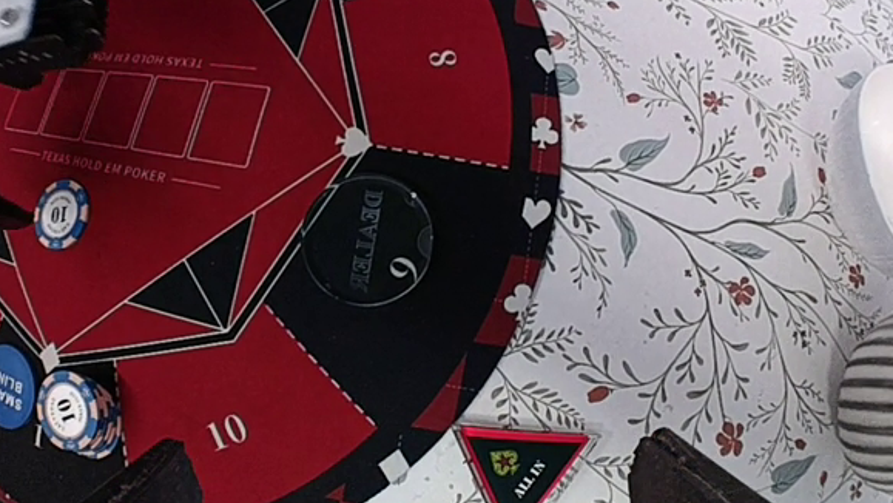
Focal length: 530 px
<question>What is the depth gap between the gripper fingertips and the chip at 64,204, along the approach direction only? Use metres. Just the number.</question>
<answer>0.165</answer>
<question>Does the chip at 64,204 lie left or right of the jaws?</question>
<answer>left</answer>
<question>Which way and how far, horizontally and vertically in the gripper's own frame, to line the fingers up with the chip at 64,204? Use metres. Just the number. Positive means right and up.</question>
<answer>-0.192, -0.021</answer>
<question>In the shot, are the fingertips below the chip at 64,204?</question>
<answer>yes</answer>
